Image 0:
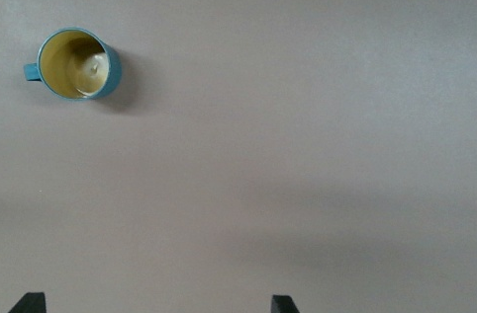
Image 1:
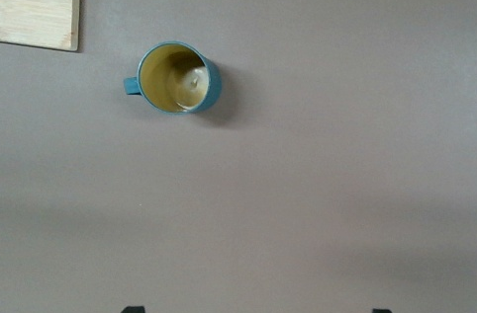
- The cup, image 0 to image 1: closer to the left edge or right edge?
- right edge
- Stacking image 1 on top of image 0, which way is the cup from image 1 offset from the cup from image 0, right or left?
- right
